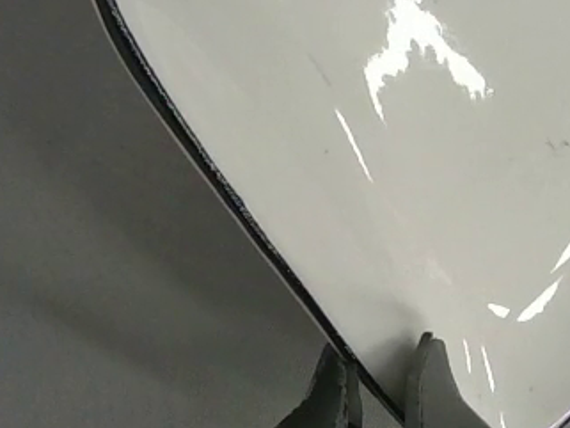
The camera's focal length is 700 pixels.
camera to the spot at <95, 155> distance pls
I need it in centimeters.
15.5 cm
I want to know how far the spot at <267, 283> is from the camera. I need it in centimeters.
16.4 cm
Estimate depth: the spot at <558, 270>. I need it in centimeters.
17.3 cm
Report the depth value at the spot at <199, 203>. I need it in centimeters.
16.0 cm
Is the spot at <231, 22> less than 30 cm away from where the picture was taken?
yes
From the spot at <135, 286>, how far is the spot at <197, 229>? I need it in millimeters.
18 mm
